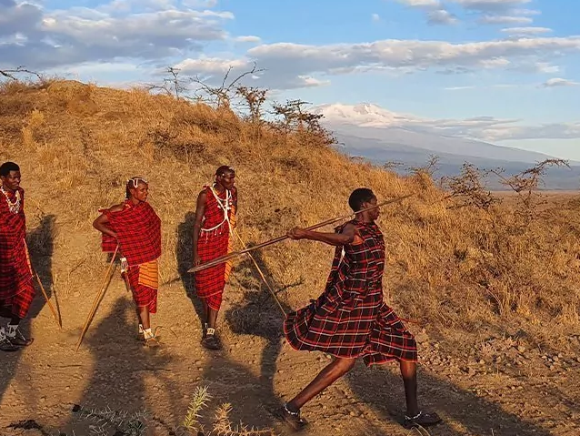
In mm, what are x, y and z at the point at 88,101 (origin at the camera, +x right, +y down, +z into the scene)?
(-4812, -2780, 14904)

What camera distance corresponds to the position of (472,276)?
855 centimetres

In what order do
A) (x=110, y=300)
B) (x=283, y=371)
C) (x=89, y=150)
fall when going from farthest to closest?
(x=89, y=150)
(x=110, y=300)
(x=283, y=371)

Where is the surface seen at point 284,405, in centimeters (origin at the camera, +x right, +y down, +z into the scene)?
(-5, 151, 502)

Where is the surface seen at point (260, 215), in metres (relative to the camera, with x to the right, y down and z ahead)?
(-0.48, -0.04, 10.09)

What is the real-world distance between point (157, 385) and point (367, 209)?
2.57 metres

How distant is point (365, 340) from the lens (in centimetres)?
449

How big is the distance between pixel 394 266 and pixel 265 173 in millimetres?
3830

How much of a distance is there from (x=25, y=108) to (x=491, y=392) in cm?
1231

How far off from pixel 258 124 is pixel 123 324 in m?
7.45

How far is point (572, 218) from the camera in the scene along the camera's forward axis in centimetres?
1092

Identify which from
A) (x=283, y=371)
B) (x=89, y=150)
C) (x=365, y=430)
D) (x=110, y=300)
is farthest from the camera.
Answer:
(x=89, y=150)

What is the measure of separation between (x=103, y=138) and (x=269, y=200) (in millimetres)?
4218

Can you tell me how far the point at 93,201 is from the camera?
10051 mm

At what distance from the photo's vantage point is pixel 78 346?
21.2 ft

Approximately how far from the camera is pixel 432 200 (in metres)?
11.4

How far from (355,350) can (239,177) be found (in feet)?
24.6

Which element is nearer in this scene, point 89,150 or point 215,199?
point 215,199

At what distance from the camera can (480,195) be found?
1129 centimetres

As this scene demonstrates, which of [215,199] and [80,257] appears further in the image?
[80,257]

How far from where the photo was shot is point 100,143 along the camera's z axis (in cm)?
1263

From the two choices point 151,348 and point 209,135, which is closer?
point 151,348

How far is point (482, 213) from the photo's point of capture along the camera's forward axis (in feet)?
35.7
